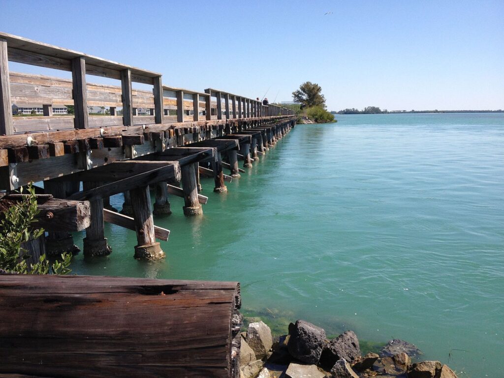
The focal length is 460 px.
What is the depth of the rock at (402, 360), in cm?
477.3
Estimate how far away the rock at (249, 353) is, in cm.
459.0
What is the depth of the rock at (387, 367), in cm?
469.1
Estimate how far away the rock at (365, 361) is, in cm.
464.8
